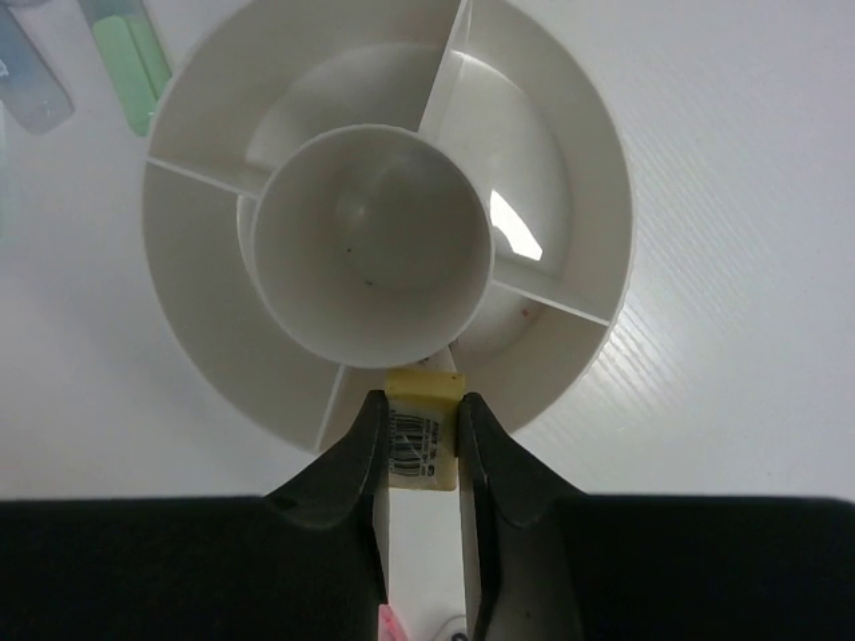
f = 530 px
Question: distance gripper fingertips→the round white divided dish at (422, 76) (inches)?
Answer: approx. 6.0 inches

